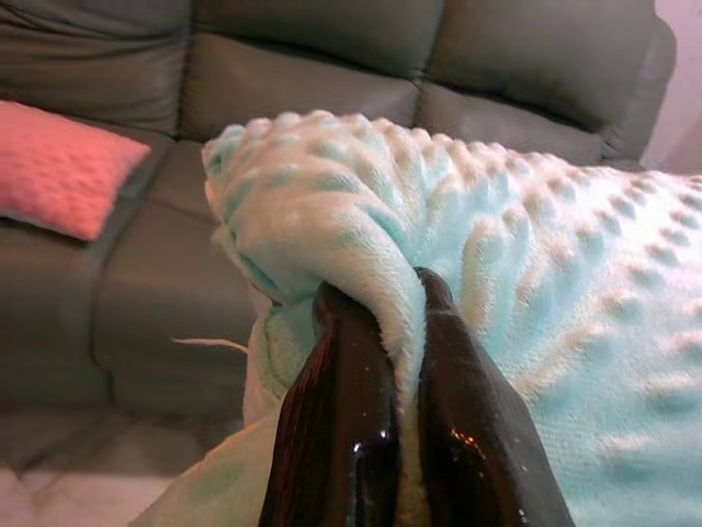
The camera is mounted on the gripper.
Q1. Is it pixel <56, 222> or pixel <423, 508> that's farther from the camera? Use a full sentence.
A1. Between pixel <56, 222> and pixel <423, 508>, the object deeper in the scene is pixel <56, 222>.

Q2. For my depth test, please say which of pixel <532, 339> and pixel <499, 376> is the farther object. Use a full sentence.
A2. Out of pixel <532, 339> and pixel <499, 376>, the one further from the camera is pixel <532, 339>.

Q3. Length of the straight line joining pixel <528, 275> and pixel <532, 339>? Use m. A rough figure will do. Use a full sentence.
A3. The distance separating pixel <528, 275> and pixel <532, 339> is roughly 0.02 m.

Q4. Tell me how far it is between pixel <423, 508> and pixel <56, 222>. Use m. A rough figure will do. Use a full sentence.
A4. Measured in 3D, the distance from pixel <423, 508> to pixel <56, 222> is 0.72 m.

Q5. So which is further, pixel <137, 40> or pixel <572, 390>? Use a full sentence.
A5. Looking at pixel <137, 40> and pixel <572, 390>, the one further back is pixel <137, 40>.

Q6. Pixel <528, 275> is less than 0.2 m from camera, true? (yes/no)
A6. yes

